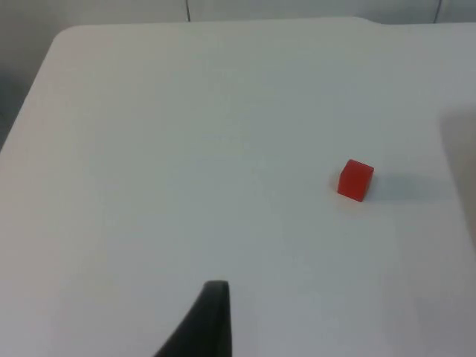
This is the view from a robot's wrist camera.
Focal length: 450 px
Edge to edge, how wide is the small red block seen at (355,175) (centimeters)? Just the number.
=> 3.0
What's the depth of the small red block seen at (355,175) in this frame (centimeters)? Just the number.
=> 48.1
